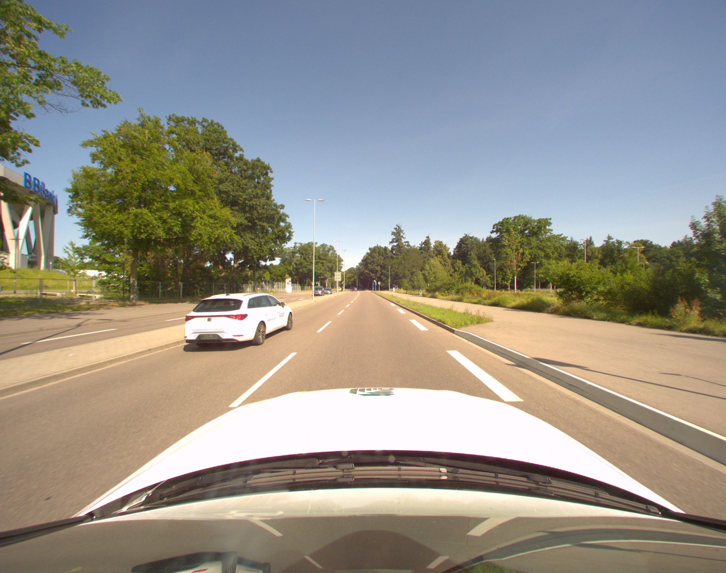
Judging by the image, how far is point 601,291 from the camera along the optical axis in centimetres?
1374

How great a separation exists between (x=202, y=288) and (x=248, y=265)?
83.5 ft

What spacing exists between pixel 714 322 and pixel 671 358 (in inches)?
219

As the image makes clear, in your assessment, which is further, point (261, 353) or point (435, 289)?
point (435, 289)

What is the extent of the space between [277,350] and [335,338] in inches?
77.3

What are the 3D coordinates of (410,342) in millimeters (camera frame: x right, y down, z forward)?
(1121, 1524, 7247)

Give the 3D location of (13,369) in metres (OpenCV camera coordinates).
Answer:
(-6.84, 1.60, 5.24)

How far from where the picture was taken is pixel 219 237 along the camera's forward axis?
2400 cm

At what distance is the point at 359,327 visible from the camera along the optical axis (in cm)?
1035

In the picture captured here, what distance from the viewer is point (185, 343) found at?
5774 mm

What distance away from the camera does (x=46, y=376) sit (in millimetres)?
4731

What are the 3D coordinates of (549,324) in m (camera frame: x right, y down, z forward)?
(6.55, 1.41, 9.81)

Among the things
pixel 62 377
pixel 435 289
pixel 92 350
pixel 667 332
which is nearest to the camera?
pixel 62 377

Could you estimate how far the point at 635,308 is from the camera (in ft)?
37.3

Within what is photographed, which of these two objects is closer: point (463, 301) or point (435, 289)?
point (463, 301)

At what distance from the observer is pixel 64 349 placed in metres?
7.09

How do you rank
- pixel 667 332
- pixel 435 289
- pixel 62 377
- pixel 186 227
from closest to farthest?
pixel 62 377 < pixel 667 332 < pixel 186 227 < pixel 435 289

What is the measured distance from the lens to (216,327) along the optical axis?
19.1 ft

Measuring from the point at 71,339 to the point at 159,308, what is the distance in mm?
14039

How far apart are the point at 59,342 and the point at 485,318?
1433cm

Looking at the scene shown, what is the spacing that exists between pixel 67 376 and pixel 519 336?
983 centimetres

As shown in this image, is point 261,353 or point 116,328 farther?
point 116,328

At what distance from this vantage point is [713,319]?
936cm
